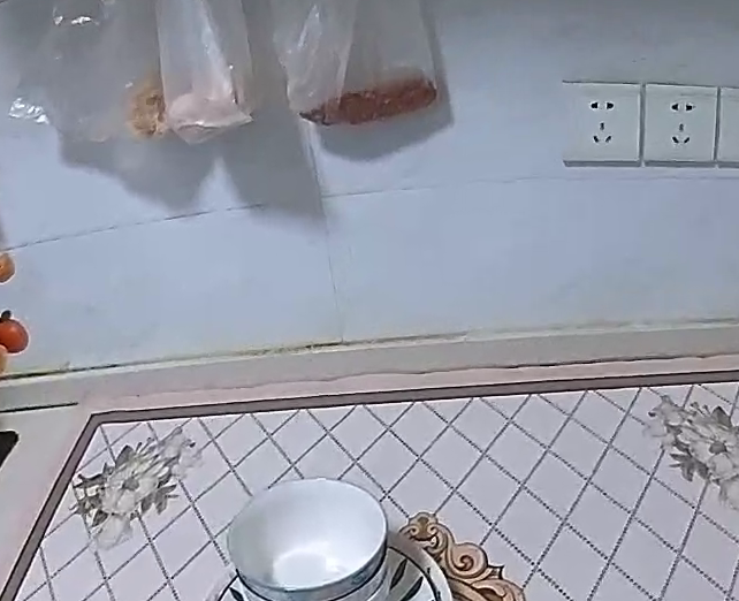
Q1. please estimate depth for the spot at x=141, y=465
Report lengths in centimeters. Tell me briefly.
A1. That's 75.1 cm.

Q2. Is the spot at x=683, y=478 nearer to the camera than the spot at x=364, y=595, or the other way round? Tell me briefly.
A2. Looks like the spot at x=364, y=595.

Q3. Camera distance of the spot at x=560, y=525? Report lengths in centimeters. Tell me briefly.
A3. That's 61.1 cm.

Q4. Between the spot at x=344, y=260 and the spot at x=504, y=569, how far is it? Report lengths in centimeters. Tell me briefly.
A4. I get 38.0 cm.

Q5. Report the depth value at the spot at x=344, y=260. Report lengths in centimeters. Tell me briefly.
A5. 79.7 cm, roughly.

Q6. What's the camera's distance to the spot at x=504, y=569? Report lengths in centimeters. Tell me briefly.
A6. Depth: 57.2 cm.

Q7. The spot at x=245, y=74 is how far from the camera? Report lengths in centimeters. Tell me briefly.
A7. Roughly 61.1 cm from the viewpoint.

